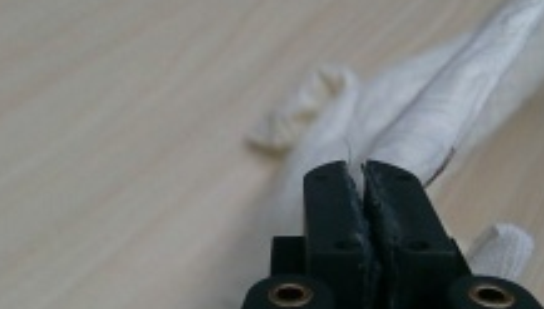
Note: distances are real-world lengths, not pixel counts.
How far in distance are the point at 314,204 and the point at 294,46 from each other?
0.837 ft

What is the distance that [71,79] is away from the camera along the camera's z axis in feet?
1.033

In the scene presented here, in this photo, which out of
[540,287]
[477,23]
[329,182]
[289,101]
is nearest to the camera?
[329,182]

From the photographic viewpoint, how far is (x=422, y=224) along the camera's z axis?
84 mm

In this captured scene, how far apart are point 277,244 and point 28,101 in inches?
9.78

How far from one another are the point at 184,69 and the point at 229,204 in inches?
4.06

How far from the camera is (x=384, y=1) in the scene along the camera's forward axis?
37.3cm

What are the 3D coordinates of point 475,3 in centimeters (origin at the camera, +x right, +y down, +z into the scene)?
(14.2, -10.5, 37.3)

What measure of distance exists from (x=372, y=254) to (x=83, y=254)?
181mm

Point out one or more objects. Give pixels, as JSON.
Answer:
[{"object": "fabric", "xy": [480, 76]}]

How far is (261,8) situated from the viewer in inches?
14.34

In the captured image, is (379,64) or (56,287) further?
(379,64)

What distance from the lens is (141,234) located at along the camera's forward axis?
0.801 feet

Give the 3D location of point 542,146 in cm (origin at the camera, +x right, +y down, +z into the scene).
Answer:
(14.4, -0.4, 28.0)

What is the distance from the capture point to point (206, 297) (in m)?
0.223

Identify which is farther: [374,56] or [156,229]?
[374,56]

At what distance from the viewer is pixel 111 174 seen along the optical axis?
26.7 centimetres

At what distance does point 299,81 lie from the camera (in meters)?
0.314
